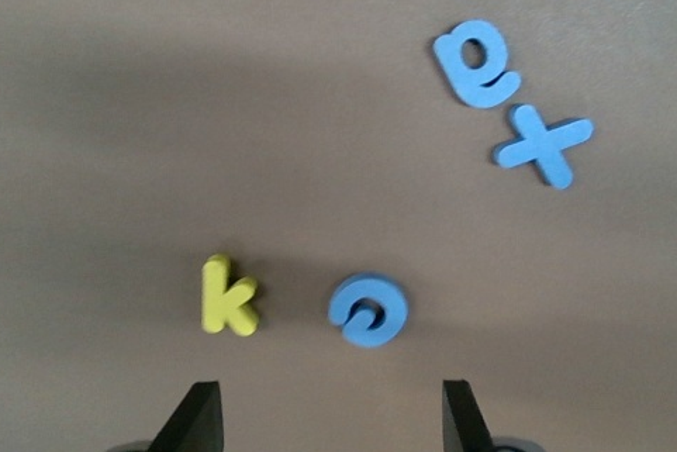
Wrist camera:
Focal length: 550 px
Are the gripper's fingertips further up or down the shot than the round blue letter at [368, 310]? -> The gripper's fingertips are further down in the shot.
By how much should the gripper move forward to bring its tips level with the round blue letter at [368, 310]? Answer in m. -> Approximately 0.067 metres.
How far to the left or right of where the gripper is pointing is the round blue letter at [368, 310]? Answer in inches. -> Probably 0.5 inches right.
